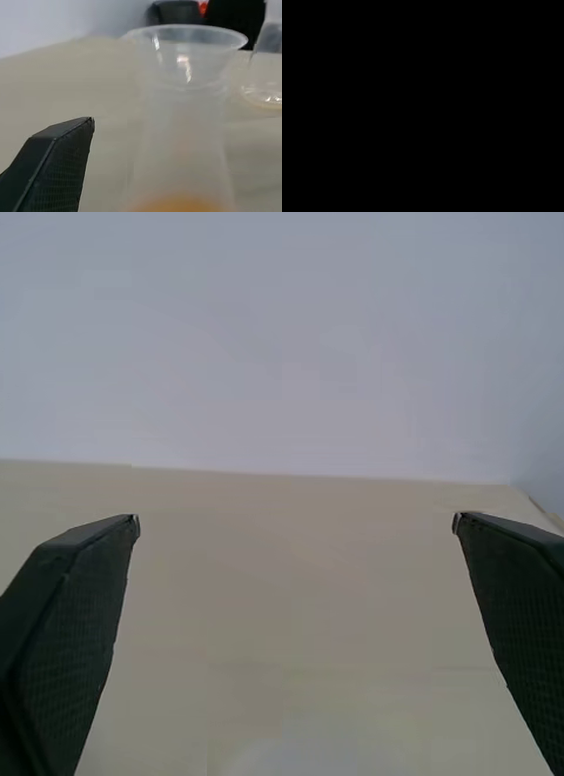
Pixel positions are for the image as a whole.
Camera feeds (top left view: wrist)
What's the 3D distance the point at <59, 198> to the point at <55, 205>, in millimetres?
Approx. 2 mm
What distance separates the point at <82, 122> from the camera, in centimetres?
Approx. 9.4 cm
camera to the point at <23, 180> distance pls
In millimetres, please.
Approx. 65 mm
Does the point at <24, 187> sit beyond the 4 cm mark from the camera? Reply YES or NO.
YES
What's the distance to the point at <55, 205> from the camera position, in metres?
Approx. 0.072 m
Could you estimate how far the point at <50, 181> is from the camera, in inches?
Approx. 2.8 in
